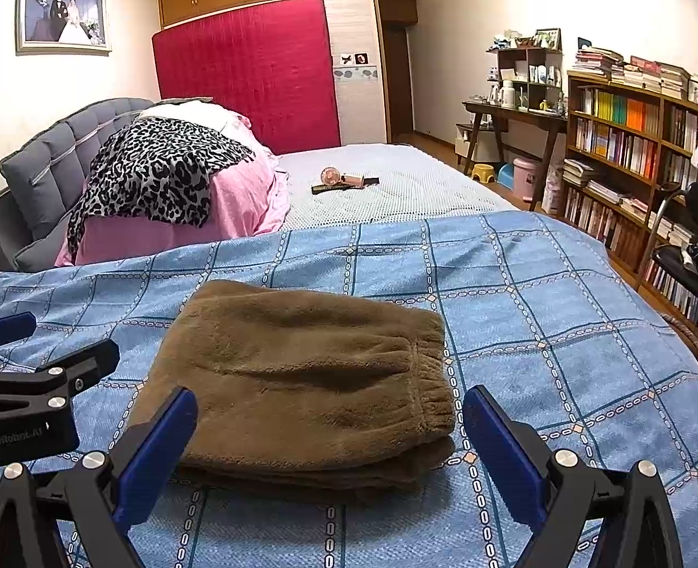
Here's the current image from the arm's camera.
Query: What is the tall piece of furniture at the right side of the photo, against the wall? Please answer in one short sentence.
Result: It is a bookshelf filled with books.
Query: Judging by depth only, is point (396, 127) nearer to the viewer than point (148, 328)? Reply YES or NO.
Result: NO
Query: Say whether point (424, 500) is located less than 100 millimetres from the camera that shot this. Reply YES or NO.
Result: NO
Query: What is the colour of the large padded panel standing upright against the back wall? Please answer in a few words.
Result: Deep red
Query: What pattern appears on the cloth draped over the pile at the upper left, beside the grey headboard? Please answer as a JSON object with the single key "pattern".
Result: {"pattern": "leopard print"}
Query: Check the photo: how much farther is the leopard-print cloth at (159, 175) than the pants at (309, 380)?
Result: 598 millimetres
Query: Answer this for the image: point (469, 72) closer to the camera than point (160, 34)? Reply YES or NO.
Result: NO
